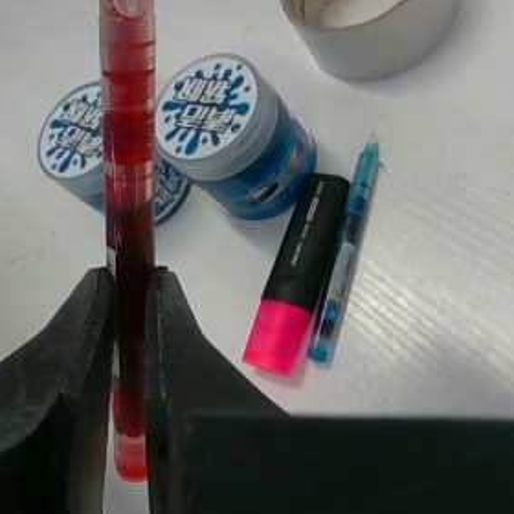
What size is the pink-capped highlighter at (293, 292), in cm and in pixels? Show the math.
Physical size ≈ 10.4 cm
Edges: (268, 371), (331, 176)
Size in the image = √((331 − 268)² + (371 − 176)²) = 205 px
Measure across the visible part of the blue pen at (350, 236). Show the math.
Physical size ≈ 11.7 cm
Edges: (319, 363), (374, 142)
Size in the image = √((374 − 319)² + (363 − 142)²) = 228 px
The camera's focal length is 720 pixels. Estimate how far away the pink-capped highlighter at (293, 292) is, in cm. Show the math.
Distance from the camera = focal length × physical size / size in the image = 720 × 10.4 / 205 = 36.5 cm
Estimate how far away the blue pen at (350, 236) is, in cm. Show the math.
Distance from the camera = focal length × physical size / size in the image = 720 × 11.7 / 228 = 36.9 cm
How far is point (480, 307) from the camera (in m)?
0.31
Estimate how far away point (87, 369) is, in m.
0.09
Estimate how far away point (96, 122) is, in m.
0.39
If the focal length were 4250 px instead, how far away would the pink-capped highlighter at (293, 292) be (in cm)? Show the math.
Distance from the camera = focal length × physical size / size in the image = 4250 × 10.4 / 205 = 215.6 cm
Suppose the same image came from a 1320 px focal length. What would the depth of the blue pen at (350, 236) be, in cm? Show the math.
Distance from the camera = focal length × physical size / size in the image = 1320 × 11.7 / 228 = 67.7 cm
